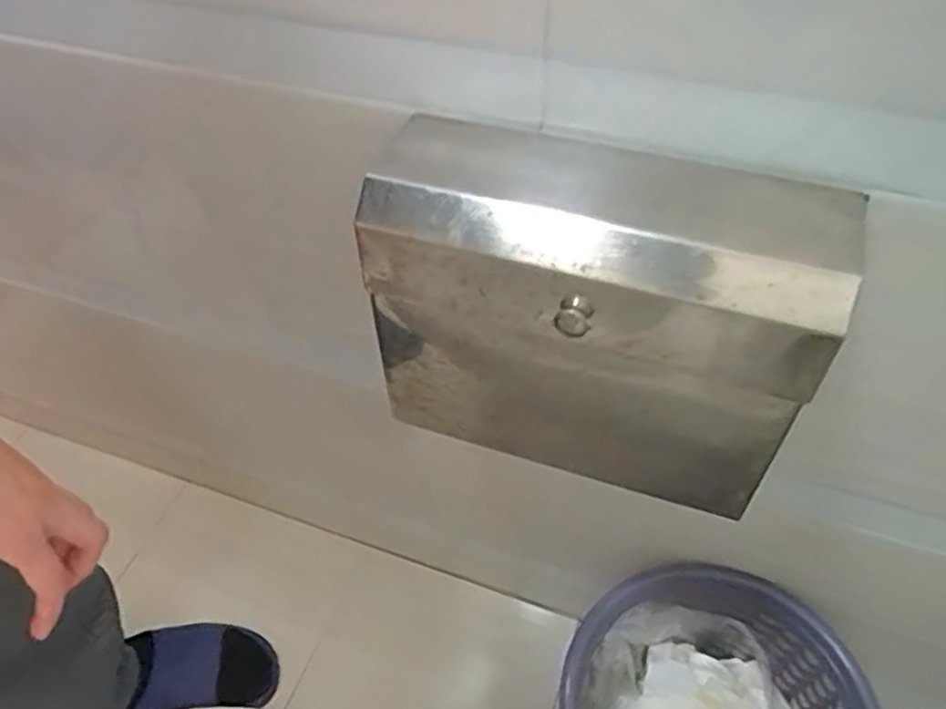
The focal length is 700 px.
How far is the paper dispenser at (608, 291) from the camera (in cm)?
41.3
